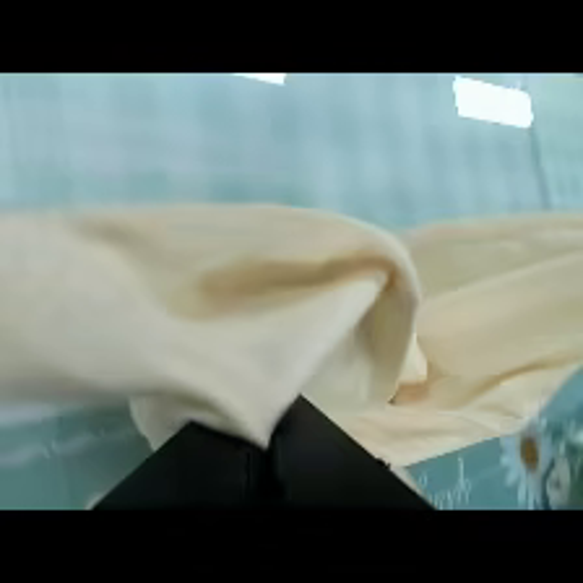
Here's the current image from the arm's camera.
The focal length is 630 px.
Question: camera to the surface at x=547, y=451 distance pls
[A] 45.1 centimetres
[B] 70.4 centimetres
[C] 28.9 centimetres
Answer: B

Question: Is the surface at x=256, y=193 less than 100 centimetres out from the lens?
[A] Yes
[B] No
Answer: A

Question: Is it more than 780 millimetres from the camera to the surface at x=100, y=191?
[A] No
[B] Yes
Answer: A

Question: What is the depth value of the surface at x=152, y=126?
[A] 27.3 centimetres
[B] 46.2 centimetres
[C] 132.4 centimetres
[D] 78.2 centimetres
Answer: B

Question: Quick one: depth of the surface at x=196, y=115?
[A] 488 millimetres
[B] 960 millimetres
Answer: A

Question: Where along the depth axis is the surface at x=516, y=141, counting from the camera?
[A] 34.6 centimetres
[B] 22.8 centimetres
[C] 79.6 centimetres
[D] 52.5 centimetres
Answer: C

